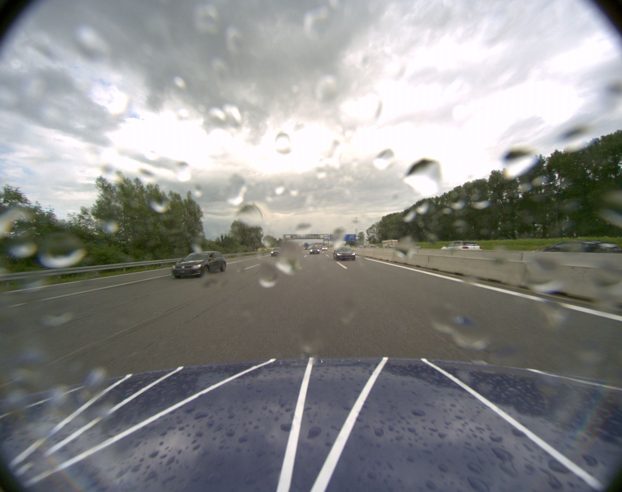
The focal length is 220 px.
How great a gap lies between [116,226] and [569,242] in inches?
2702

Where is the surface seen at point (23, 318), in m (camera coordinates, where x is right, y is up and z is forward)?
(-7.69, -1.86, 5.83)

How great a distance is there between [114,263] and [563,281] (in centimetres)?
2511

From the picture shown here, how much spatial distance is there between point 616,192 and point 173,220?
397ft

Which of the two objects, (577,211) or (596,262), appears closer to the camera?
(596,262)

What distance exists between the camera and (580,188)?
79.7 metres

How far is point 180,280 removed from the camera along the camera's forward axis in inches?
472

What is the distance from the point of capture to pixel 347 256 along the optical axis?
80.5 ft

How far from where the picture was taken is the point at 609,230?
74564 mm

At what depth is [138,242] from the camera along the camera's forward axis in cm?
2160

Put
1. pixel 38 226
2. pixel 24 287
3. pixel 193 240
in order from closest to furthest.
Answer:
pixel 24 287 → pixel 38 226 → pixel 193 240

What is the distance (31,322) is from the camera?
543 centimetres

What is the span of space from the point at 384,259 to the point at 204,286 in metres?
16.4

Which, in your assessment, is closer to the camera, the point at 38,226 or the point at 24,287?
the point at 24,287

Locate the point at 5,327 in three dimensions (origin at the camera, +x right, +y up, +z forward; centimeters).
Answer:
(-715, -185, 510)

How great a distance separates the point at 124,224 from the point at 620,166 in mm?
120242

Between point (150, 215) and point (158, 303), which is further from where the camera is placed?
point (150, 215)

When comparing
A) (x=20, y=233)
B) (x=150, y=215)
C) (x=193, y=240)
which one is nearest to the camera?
(x=20, y=233)

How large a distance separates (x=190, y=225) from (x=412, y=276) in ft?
90.4

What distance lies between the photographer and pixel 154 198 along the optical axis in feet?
78.5

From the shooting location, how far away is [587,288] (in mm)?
5487

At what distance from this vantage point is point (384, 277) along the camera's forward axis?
1124 cm

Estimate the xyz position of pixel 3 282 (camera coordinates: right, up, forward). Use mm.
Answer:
(-13761, -1514, 9726)
